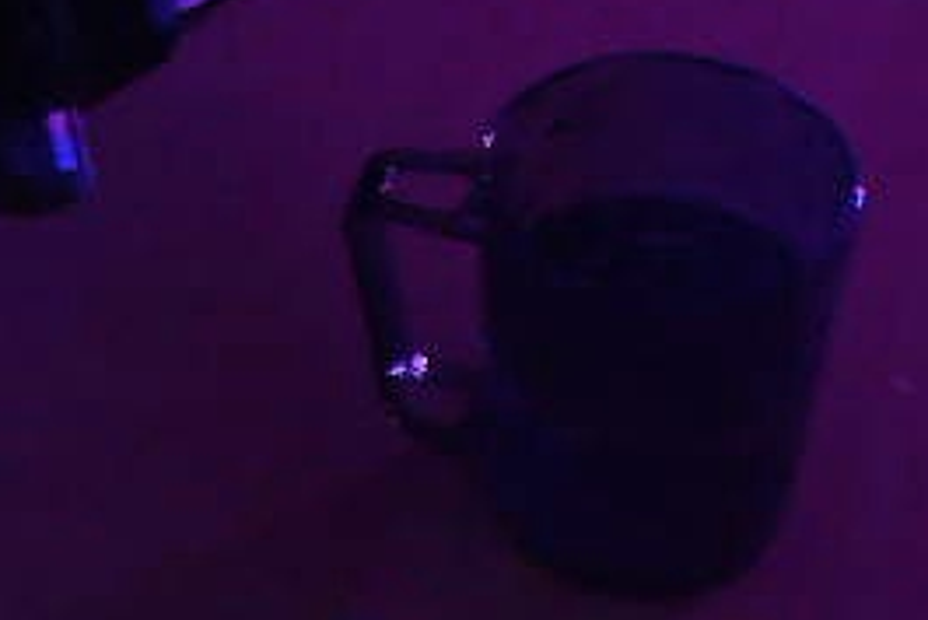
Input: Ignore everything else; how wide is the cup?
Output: 4.1 in
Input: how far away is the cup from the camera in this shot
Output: 14.1 in
